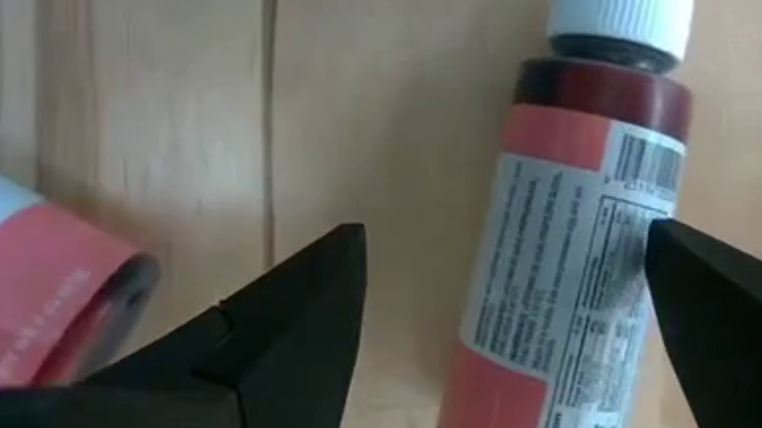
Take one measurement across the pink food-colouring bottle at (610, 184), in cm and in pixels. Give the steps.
Actual size: about 3.2 cm
Edge pixels: (499, 160), (675, 199)
Apparent size = sqrt((675 - 499)^2 + (199 - 160)^2) = 180 px
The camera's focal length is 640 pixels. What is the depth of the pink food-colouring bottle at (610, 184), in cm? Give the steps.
Distance from the camera = focal length * actual size / apparent size = 640 * 3.2 / 180 = 11.4 cm
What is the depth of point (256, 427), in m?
0.062
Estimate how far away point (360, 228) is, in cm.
10.5
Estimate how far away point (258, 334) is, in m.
0.067
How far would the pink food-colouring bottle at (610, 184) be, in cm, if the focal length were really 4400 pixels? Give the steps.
Distance from the camera = focal length * actual size / apparent size = 4400 * 3.2 / 180 = 78.2 cm
